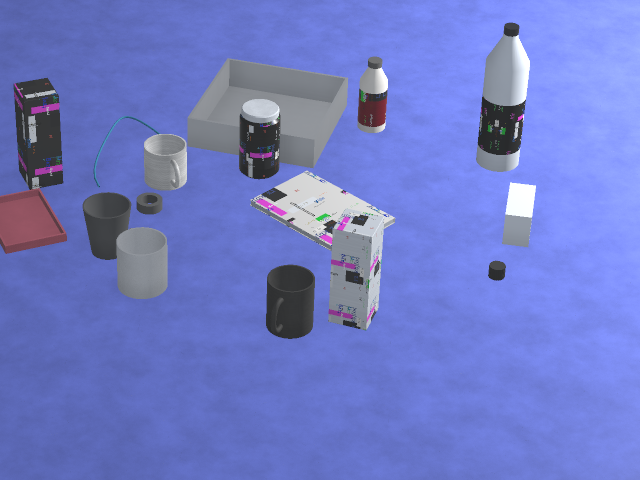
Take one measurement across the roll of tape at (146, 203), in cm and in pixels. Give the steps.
Actual span: about 4.9 cm
Opposite edges: (137, 203), (162, 203)
Span in the image = 162 - 137 = 25 px
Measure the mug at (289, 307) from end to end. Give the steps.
Actual span: about 13.1 cm
Opposite edges: (289, 338), (291, 265)
Span in the image = sqrt((291 - 289)^2 + (338 - 265)^2) = 73 px
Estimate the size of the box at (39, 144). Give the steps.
Actual span: about 21.7 cm
Opposite edges: (35, 80), (42, 187)
Span in the image = sqrt((42 - 35)^2 + (187 - 80)^2) = 107 px
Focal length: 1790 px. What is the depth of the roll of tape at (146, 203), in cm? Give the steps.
Distance = focal length * actual span / span in the image = 1790 * 4.9 / 25 = 350.8 cm
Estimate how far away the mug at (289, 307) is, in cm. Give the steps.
Distance = focal length * actual span / span in the image = 1790 * 13.1 / 73 = 321.2 cm
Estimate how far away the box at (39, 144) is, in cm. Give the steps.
Distance = focal length * actual span / span in the image = 1790 * 21.7 / 107 = 363.0 cm
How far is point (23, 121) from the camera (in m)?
3.479
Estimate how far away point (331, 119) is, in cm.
374.8
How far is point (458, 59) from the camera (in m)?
4.073
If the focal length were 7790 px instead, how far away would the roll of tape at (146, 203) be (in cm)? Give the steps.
Distance = focal length * actual span / span in the image = 7790 * 4.9 / 25 = 1526.8 cm
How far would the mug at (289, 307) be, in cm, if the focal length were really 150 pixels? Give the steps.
Distance = focal length * actual span / span in the image = 150 * 13.1 / 73 = 26.9 cm
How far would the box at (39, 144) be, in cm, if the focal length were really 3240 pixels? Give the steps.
Distance = focal length * actual span / span in the image = 3240 * 21.7 / 107 = 657.1 cm
